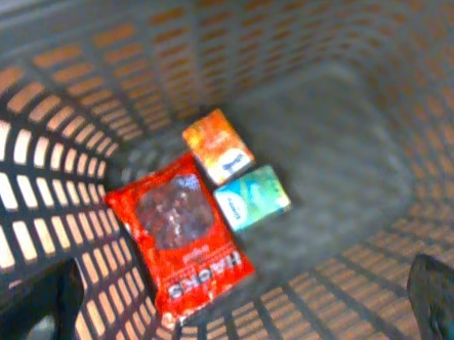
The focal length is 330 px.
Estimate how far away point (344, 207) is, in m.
0.427
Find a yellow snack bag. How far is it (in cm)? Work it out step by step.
Location: (224, 157)
Endpoints: (198, 120), (236, 173)
Size in pixels = √((236 − 198)² + (173 − 120)²) = 65 px
Real size ≈ 7.8 cm
Depth = focal length × real size ÷ size in pixels = 330 × 7.8 ÷ 65 = 39.6 cm
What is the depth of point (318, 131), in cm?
44.0
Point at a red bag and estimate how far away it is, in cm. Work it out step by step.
Location: (198, 264)
Endpoints: (148, 175), (210, 300)
Size in pixels = √((210 − 148)² + (300 − 175)²) = 140 px
Real size ≈ 15.8 cm
Depth = focal length × real size ÷ size in pixels = 330 × 15.8 ÷ 140 = 37.2 cm
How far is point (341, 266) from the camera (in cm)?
36.7
